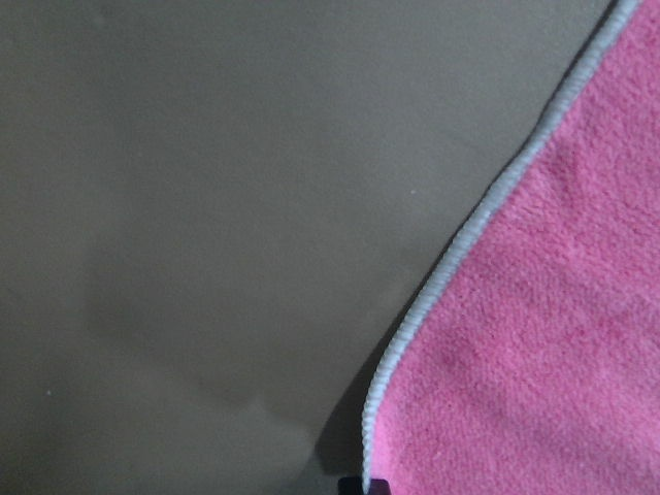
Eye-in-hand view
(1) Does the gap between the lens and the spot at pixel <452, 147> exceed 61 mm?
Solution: Yes
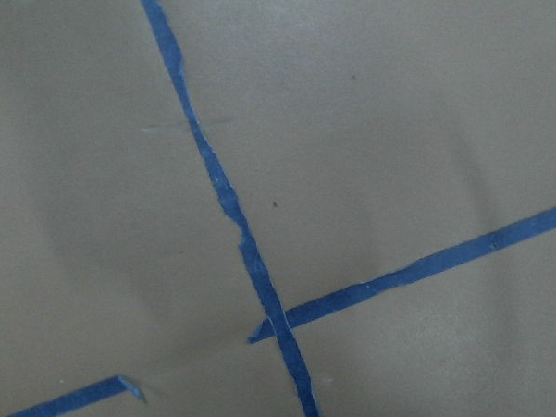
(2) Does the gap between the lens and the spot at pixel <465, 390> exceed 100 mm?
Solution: Yes
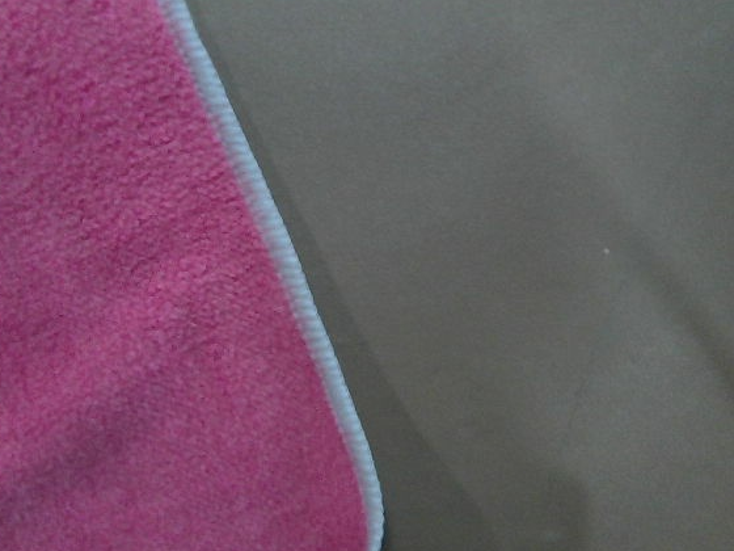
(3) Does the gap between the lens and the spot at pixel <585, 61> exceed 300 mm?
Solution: No
